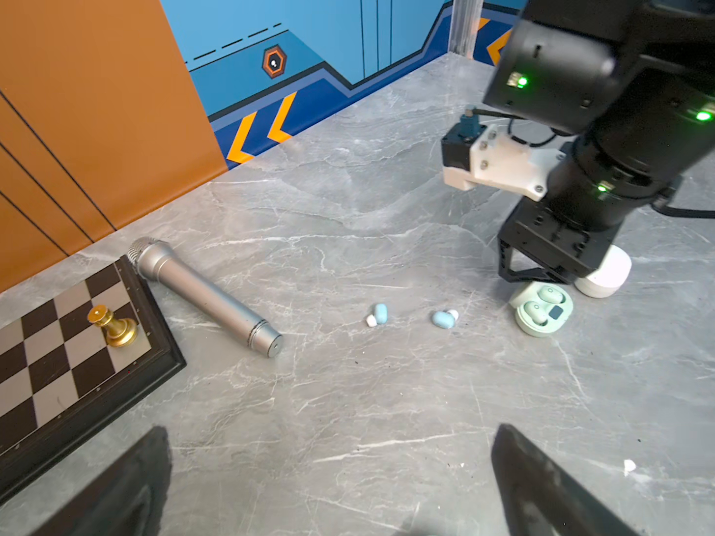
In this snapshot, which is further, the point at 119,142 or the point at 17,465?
the point at 119,142

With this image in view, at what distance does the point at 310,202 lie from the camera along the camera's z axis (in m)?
0.484

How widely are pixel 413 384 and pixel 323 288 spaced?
142 millimetres

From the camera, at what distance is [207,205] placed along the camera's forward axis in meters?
0.494

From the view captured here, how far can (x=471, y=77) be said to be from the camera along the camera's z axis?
2.168 ft

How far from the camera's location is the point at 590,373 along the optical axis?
328 mm

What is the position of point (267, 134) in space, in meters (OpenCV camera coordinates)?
(-0.166, -0.229, 0.584)

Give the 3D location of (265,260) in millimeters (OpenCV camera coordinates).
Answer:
(-122, -10, 424)

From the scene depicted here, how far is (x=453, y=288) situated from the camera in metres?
0.386

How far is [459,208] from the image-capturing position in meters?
0.458

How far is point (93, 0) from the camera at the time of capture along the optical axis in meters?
0.341

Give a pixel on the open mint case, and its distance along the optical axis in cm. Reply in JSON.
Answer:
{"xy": [535, 322], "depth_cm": 33.7}

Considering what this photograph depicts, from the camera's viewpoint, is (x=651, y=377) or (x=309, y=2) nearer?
(x=651, y=377)

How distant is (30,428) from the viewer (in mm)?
280

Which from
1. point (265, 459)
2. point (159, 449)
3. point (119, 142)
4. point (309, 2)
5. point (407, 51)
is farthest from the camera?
point (407, 51)

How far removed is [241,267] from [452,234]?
0.275 m

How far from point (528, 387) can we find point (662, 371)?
0.119 meters

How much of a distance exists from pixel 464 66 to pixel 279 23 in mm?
395
